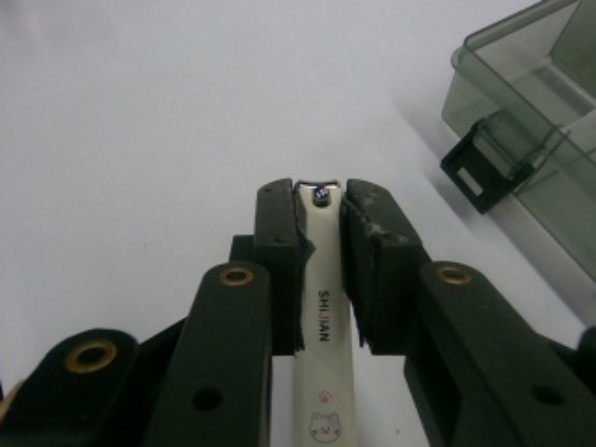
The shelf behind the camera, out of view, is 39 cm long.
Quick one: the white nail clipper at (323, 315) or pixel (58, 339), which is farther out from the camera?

Pixel (58, 339).

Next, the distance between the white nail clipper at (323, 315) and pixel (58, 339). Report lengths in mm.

Approximately 119 mm.

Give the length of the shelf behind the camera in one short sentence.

The shelf behind the camera is 39 cm long.

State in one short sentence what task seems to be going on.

The gripper seems to be picking up or moving a white nail clipper.

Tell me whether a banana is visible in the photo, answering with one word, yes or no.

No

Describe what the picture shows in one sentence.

A black two-jaw gripper holds a white nail clipper with a cat face on it above a white surface, with a clear plastic box at the upper right.

